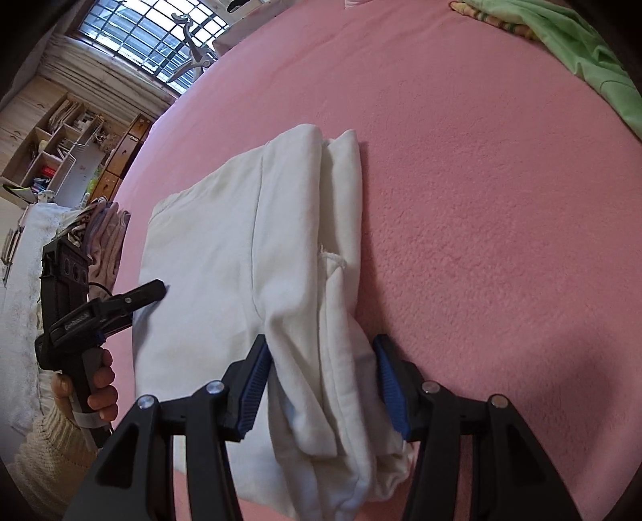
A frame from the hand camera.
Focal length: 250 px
depth reading for point <477, 217> ... 0.095 m
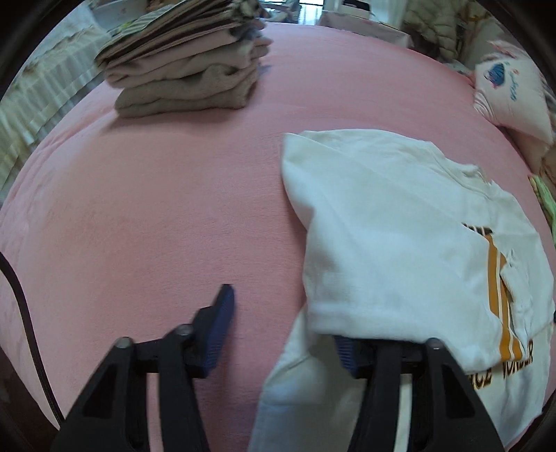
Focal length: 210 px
depth reading for point <244, 418> ... 0.093 m
